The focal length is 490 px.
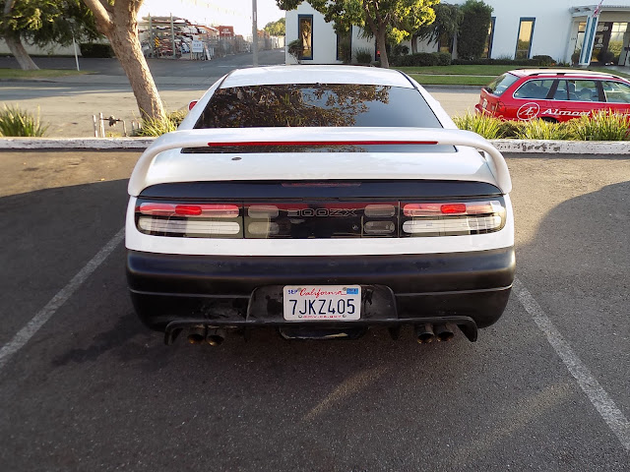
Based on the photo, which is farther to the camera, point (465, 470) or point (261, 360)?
point (261, 360)

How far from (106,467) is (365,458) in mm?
1170

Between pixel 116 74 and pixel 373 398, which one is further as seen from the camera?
pixel 116 74

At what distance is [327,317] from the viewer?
2.43m

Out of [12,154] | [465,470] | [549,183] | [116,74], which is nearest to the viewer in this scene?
[465,470]

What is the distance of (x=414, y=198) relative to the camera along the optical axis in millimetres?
2361

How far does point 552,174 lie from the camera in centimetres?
673

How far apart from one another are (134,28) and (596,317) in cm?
874

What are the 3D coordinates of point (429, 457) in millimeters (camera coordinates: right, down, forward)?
(529, 1024, 2258)

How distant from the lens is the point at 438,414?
2523 mm

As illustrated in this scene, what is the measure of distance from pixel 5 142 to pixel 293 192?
24.5 feet

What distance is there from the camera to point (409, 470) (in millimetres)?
2189

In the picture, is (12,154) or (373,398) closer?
(373,398)

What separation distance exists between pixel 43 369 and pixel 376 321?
197 centimetres

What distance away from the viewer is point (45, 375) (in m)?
2.80

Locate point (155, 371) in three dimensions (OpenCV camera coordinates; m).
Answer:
(-0.93, 0.78, 2.83)

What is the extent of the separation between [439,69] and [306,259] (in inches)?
1078

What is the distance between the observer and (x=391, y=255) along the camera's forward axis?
7.80 ft

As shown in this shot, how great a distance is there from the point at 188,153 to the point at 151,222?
44 cm

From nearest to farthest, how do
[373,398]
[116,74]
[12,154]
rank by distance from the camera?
[373,398] → [12,154] → [116,74]

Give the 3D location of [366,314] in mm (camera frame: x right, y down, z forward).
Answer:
(257, 390, 2438)

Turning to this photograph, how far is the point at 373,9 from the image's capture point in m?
24.5

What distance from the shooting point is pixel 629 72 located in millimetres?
28047
